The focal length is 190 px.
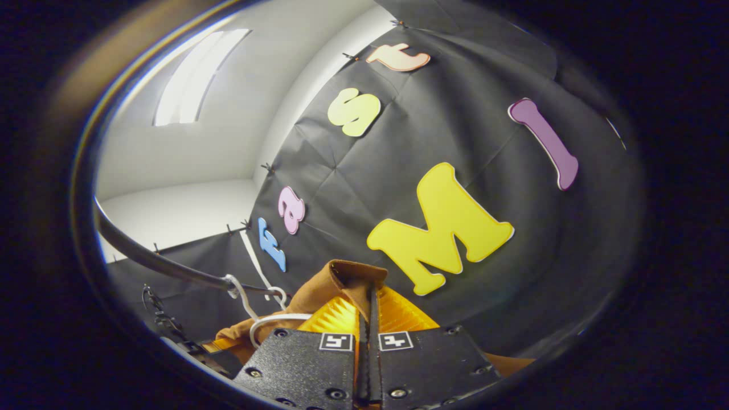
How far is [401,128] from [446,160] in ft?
0.622

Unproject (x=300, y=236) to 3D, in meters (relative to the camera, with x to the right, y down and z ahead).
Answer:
(-0.286, 0.135, 0.766)

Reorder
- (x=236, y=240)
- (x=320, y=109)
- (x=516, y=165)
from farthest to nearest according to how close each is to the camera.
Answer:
(x=236, y=240)
(x=320, y=109)
(x=516, y=165)

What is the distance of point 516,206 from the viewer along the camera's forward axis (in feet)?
1.102

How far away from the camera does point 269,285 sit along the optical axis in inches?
38.42

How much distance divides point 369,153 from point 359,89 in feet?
1.109

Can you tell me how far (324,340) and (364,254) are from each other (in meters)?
0.541

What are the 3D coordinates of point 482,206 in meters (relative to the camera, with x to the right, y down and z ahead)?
(0.289, -0.008, 0.389)

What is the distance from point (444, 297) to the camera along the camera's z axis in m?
0.444

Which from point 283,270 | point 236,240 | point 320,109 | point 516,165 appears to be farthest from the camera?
point 236,240

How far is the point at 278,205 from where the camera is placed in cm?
85.9

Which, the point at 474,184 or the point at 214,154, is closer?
the point at 474,184

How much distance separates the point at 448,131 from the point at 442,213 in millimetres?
257

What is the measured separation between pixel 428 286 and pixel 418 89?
27.45 inches

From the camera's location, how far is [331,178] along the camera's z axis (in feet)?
2.212

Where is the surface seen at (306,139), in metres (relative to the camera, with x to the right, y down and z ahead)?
(-0.267, -0.358, 0.742)

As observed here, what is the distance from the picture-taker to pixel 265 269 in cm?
99.9

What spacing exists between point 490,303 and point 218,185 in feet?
8.224

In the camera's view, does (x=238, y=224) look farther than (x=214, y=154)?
No

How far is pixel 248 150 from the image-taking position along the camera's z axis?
1.553m

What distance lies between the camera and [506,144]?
1.102 feet

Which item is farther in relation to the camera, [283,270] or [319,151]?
[283,270]

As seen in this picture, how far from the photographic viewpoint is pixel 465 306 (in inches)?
16.02
